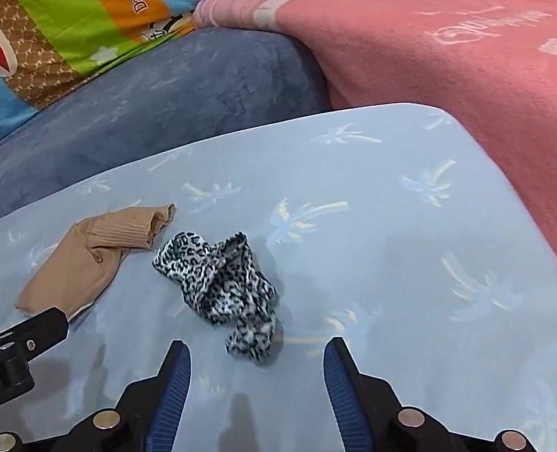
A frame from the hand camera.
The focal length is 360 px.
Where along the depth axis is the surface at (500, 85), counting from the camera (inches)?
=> Close to 11 in.
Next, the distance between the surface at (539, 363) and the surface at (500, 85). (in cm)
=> Just about 25 cm.
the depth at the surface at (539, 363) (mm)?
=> Depth: 132 mm.
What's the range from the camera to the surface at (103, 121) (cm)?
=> The surface at (103, 121) sits about 51 cm away.
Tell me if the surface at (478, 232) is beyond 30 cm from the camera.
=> nope
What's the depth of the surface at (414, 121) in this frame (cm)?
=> About 29 cm from the camera.
